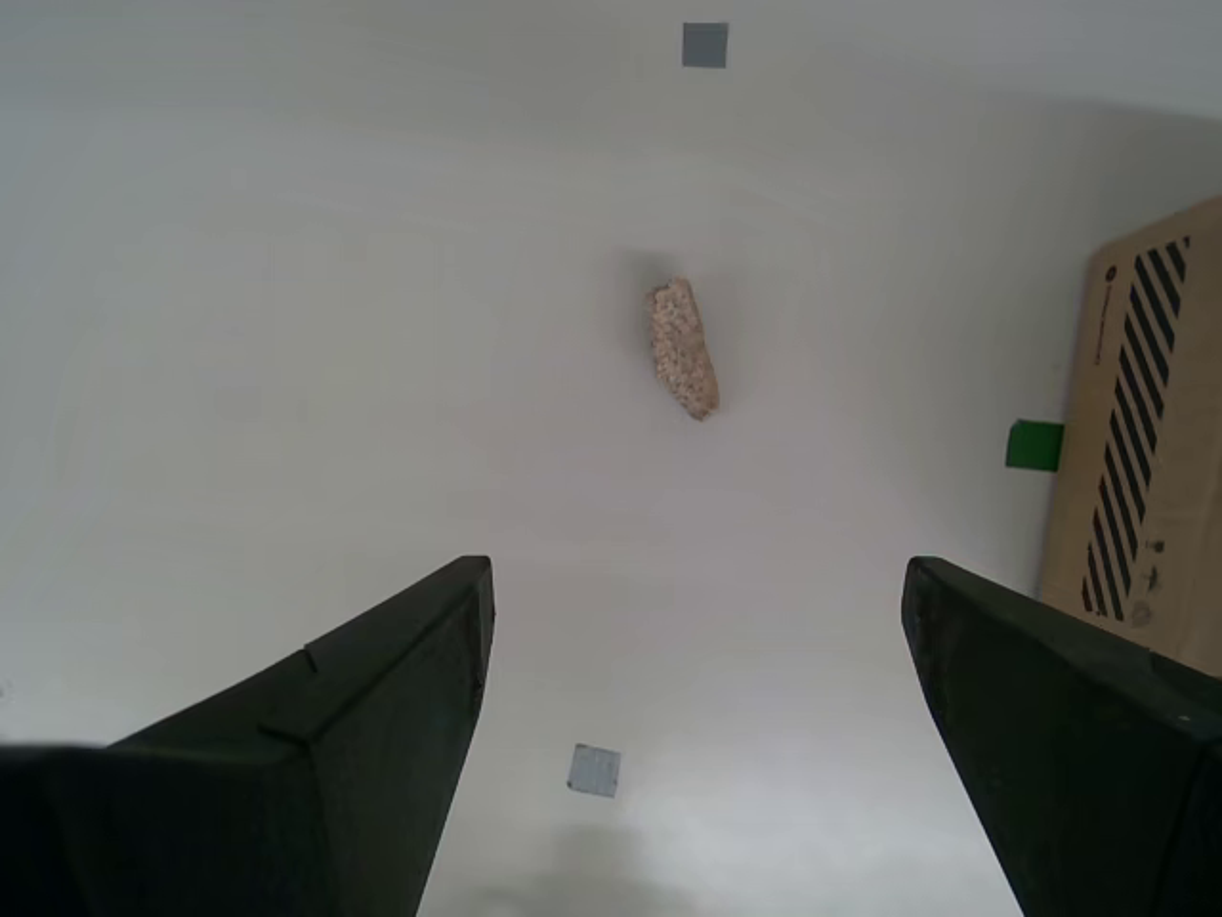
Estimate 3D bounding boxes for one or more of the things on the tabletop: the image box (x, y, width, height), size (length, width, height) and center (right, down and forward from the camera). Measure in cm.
- brown speckled bar: [647, 277, 73, 143], [6.5, 2.7, 3.4], [3.4, -5.1, 36.4] cm

